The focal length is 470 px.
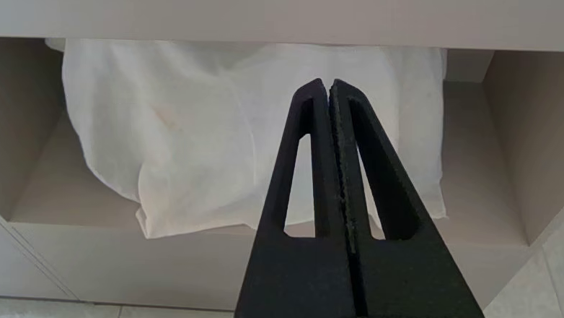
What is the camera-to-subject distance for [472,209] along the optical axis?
29.63 inches

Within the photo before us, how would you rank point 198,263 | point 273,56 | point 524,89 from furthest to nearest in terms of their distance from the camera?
point 198,263 → point 524,89 → point 273,56

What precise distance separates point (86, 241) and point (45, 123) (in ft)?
0.76

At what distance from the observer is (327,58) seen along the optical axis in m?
0.54

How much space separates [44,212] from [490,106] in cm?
80.2

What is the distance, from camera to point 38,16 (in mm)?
401

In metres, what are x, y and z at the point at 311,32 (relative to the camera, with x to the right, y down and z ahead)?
(0.026, -0.110, 0.397)

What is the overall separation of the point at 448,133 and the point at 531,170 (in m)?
0.17

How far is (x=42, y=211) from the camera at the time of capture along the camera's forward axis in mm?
777

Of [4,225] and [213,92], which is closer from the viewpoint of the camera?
[213,92]

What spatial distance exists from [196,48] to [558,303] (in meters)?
1.00

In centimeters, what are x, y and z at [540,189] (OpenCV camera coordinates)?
(37.7, 4.4, 67.6)

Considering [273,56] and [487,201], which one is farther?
[487,201]

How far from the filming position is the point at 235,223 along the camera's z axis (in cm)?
73.8

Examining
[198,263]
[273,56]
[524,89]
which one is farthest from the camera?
[198,263]

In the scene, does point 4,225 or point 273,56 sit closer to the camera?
point 273,56

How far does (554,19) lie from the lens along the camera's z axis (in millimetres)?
368

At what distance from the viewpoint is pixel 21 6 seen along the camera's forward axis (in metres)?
0.39

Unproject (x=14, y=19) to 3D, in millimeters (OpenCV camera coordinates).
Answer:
(-237, -124, 406)

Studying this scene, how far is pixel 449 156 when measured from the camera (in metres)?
0.81

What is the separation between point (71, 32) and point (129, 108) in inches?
9.14

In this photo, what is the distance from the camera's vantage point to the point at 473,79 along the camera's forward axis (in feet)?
2.95

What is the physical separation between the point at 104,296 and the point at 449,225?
0.73 meters
